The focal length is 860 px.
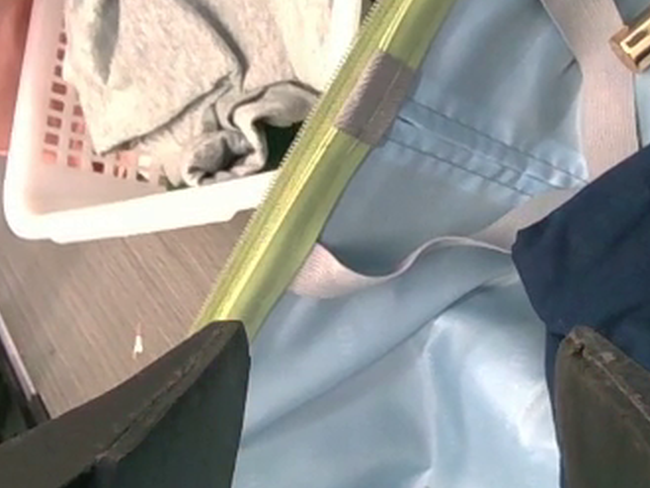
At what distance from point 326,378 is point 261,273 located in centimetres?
6.1

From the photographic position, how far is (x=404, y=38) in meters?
0.29

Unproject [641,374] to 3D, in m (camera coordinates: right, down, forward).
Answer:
(0.043, 0.018, 0.112)

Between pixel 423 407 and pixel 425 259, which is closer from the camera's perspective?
pixel 425 259

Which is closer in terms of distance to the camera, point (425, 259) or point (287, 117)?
point (425, 259)

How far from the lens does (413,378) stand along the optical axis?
14.57 inches

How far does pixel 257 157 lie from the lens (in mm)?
405

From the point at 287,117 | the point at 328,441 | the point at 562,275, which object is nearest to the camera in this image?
the point at 562,275

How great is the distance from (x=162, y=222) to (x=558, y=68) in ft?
0.60

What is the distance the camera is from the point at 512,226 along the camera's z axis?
0.34 m

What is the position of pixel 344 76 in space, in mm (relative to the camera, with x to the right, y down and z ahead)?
(8, -58, 295)

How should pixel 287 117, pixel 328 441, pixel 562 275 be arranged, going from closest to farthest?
pixel 562 275 < pixel 328 441 < pixel 287 117

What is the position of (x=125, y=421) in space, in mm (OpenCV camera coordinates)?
(-22, 20, 100)

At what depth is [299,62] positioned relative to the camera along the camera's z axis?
14.80 inches

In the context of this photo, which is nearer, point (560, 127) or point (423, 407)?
point (560, 127)

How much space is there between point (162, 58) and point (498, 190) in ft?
0.64

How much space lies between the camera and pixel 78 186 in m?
0.51

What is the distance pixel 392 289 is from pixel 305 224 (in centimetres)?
4.9

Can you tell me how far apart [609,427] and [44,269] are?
24.37 inches

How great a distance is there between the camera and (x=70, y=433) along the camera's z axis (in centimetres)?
9.7

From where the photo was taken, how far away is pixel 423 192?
331 millimetres

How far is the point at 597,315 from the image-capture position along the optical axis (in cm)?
31.0

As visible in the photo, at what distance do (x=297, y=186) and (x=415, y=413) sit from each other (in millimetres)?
129
